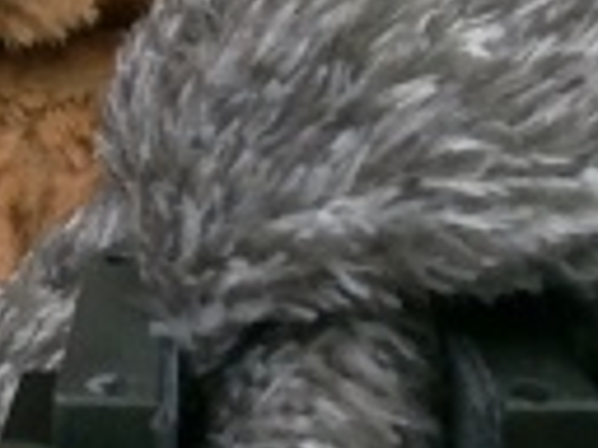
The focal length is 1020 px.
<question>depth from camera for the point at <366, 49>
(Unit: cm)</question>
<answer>8.8 centimetres</answer>
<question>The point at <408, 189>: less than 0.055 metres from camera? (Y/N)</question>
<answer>N</answer>
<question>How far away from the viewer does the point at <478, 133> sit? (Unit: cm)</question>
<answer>8.3 centimetres</answer>
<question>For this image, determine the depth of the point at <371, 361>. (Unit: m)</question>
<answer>0.080 metres</answer>
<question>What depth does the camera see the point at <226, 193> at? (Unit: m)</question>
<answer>0.085 metres</answer>
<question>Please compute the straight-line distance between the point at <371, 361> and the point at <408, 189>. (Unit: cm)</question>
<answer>1.4 centimetres</answer>
